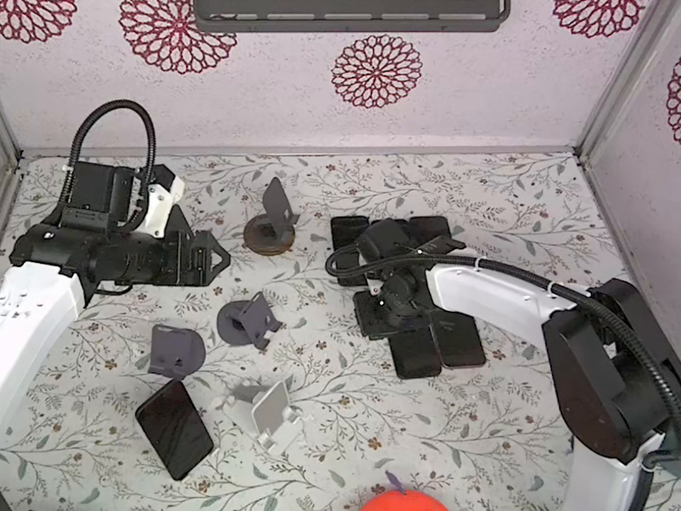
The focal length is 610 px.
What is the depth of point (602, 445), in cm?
51.7
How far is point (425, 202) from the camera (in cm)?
115.9
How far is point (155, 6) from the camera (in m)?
1.034
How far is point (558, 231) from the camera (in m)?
1.118
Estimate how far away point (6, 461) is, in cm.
85.1
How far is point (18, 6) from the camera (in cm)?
103.3
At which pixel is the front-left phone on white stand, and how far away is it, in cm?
(173, 427), 104.1 cm
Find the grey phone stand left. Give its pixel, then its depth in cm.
(177, 353), 90.6 cm
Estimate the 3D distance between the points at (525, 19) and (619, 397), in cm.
76.4
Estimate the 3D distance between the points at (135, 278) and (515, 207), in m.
0.773
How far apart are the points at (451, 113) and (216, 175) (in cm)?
49.0
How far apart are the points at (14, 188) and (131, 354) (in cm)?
47.4
